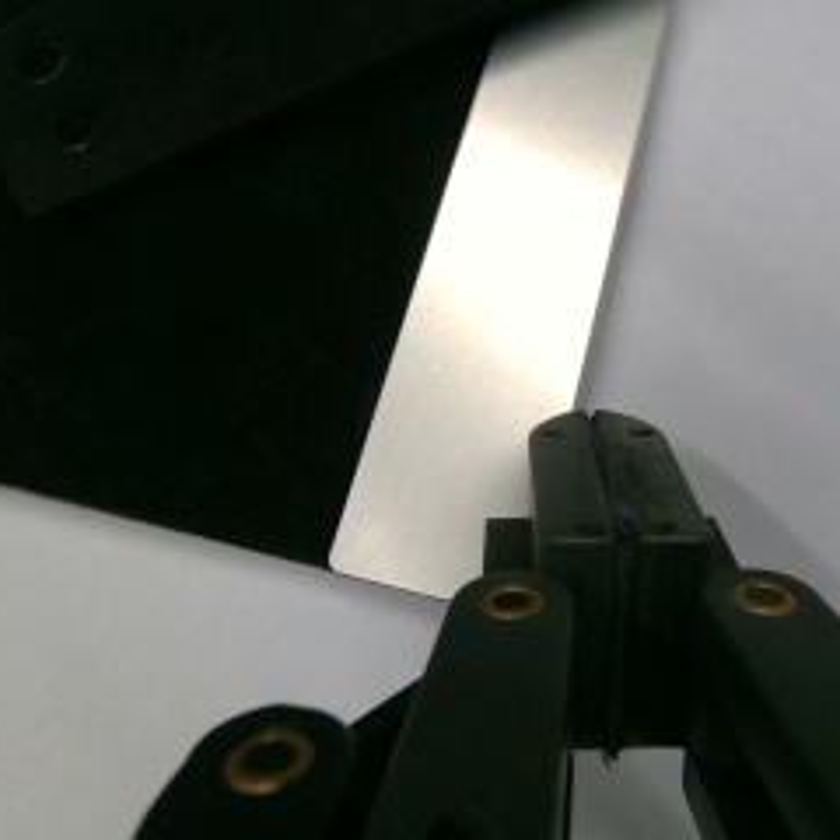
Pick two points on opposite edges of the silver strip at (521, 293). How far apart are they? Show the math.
Physical size ~ 3.0 cm
Edge pixels: (425, 264), (592, 316)
Apparent size = sqrt((592 - 425)**2 + (316 - 264)**2) = 175 px
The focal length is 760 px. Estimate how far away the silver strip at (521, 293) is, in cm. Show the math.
Depth = focal length * physical size / apparent size = 760 * 3.0 / 175 = 13.0 cm
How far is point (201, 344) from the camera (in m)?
0.127
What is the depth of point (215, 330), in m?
0.127
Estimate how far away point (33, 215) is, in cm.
11.9
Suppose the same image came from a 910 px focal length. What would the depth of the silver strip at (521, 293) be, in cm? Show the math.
Depth = focal length * physical size / apparent size = 910 * 3.0 / 175 = 15.6 cm
